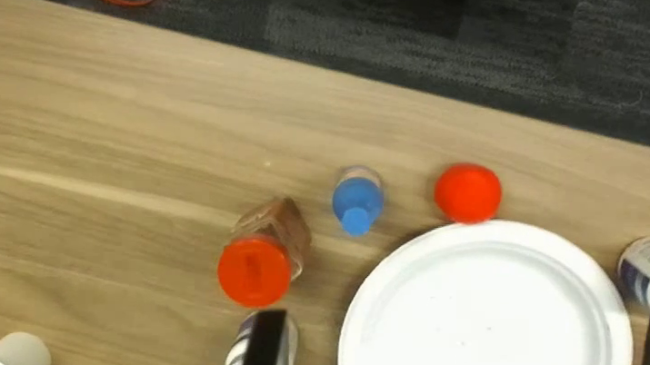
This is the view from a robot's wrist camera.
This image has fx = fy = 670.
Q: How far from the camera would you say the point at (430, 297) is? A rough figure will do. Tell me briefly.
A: The point at (430, 297) sits about 50 cm away.
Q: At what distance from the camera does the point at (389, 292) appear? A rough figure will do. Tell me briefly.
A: Maybe 50 cm.
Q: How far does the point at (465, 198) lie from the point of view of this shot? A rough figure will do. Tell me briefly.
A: It's roughly 45 cm from the lens.
